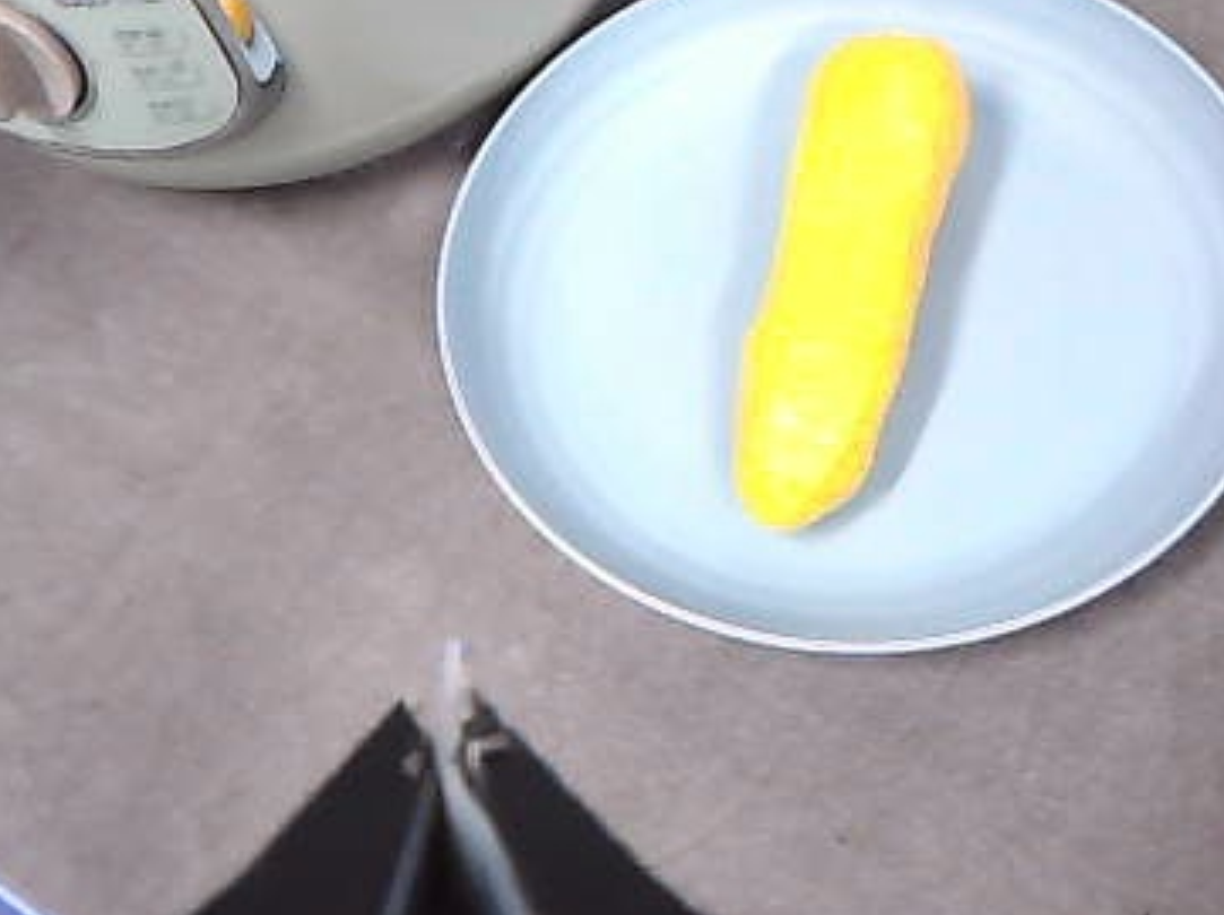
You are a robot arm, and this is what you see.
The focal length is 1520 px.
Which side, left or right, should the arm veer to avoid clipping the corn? left
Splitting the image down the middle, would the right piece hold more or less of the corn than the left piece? more
